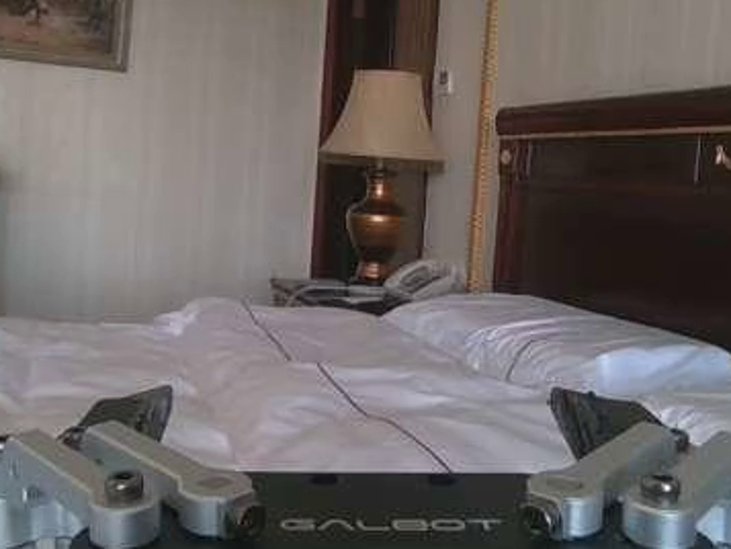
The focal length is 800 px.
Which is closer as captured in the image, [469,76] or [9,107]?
[469,76]

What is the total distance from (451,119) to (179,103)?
5.107 feet

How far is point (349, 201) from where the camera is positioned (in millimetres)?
4010

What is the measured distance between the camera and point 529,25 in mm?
2373

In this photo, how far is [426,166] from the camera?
271.5cm

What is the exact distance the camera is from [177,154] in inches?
149.02

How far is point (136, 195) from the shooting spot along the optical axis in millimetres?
3739

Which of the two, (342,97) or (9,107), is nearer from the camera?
(9,107)

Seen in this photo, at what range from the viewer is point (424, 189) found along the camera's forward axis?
9.746 feet

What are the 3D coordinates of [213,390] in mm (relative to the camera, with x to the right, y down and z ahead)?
(-237, 179, 1254)

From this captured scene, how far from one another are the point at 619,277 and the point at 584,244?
15.3 centimetres

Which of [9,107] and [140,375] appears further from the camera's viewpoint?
[9,107]

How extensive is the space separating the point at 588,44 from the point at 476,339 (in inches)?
35.27

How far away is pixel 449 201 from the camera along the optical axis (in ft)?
9.188

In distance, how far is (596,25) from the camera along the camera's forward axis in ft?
6.837

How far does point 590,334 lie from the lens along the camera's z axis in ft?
5.499

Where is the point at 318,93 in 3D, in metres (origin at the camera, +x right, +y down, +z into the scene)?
(-0.241, -0.920, 4.012)

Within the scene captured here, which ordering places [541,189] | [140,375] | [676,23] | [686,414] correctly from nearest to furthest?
[686,414]
[140,375]
[676,23]
[541,189]

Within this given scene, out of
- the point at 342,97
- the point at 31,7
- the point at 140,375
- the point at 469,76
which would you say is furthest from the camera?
the point at 342,97

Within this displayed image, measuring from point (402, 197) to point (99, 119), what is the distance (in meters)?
1.540

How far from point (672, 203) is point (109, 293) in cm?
274.3

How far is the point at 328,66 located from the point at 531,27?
1.735 metres

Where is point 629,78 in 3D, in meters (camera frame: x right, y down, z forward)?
(0.647, -0.481, 1.970)
